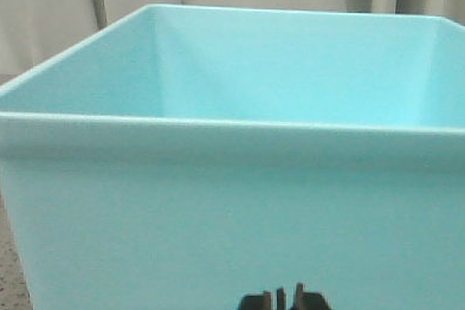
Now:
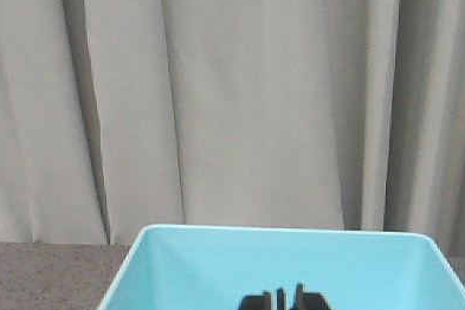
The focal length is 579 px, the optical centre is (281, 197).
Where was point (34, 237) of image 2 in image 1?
hidden
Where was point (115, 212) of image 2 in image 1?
hidden
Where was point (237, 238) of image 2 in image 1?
[242, 20]
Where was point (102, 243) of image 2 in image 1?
hidden
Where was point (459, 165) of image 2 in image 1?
out of view
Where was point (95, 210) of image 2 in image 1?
hidden
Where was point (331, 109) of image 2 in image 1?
out of view
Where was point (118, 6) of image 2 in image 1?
out of view
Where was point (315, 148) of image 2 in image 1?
out of view
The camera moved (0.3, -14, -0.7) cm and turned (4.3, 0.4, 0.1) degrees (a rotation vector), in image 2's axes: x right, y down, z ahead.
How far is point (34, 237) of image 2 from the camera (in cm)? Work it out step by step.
Same point in image 1: hidden, so can't triangulate
Estimated depth: about 67.8 cm
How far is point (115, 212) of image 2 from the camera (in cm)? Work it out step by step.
Same point in image 1: hidden, so can't triangulate
Estimated depth: about 65.8 cm
